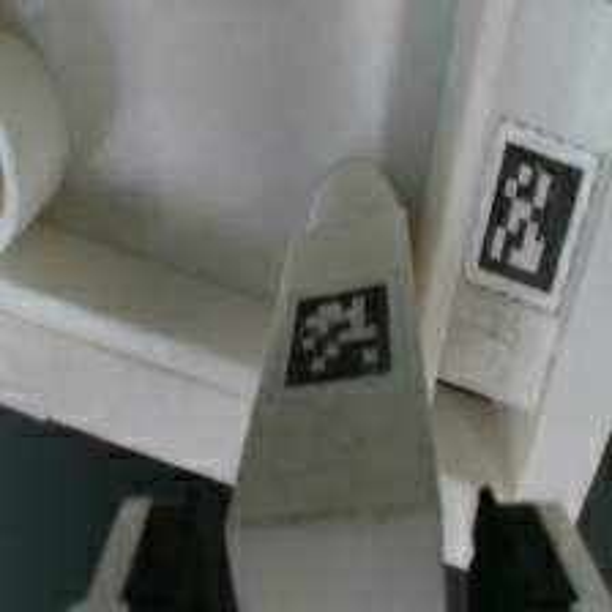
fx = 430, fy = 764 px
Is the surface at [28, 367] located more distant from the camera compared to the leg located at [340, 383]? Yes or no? Yes.
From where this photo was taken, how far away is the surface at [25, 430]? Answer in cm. 18.4
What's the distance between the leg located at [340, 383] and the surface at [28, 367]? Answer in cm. 11.7
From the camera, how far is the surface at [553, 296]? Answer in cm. 11.8
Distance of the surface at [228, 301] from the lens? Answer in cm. 15.2
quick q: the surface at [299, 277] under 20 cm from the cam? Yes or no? Yes.
